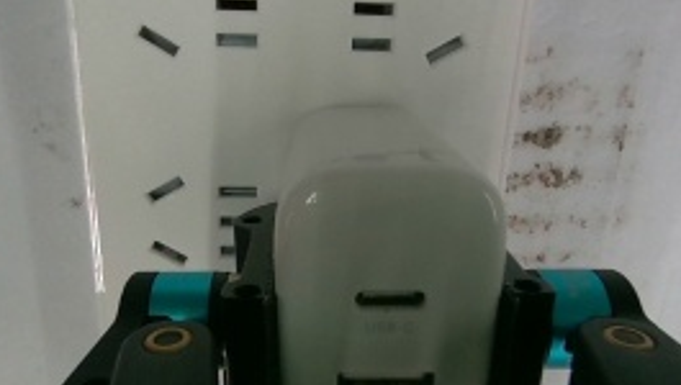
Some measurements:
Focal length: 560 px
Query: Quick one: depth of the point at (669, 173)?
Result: About 6.2 inches.
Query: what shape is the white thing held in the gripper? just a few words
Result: a block with rounded corners
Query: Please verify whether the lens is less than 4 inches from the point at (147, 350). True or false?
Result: True.
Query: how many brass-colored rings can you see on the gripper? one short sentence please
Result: there are two brass-colored rings.
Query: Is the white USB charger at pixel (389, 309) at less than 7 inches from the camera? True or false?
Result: True.
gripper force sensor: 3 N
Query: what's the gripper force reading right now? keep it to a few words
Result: 3 N
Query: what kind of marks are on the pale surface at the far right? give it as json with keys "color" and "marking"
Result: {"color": "brown", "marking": "speckled blotches"}
